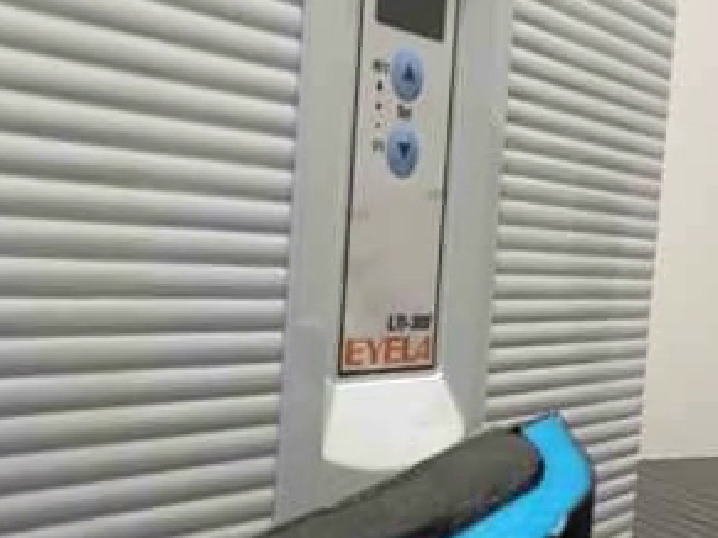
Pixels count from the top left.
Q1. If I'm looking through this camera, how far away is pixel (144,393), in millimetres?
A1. about 225 mm

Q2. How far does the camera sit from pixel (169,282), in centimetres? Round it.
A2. about 23 cm

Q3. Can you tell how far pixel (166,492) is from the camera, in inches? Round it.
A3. about 9 in

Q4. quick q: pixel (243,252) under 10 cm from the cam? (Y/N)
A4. N

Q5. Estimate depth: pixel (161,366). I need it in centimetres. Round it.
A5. about 23 cm

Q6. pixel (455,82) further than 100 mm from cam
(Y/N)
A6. Y

